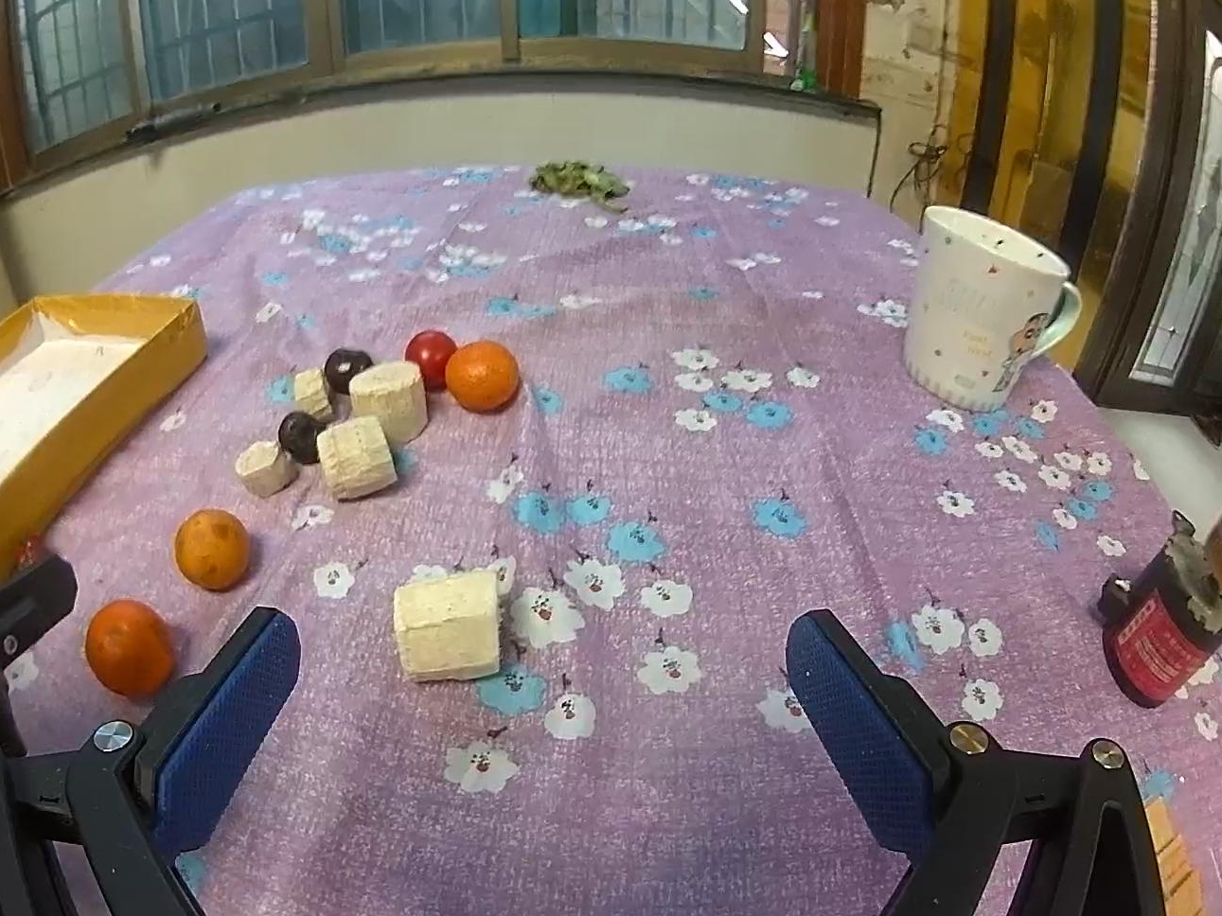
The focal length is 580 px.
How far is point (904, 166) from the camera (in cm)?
114.2
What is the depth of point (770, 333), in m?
0.347
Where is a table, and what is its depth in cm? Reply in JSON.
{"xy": [734, 474], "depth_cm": 24.8}
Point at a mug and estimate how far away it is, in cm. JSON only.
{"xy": [980, 312], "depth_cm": 24.5}
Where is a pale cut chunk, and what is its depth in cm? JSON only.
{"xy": [447, 627], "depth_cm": 16.3}
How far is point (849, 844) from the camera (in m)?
0.120
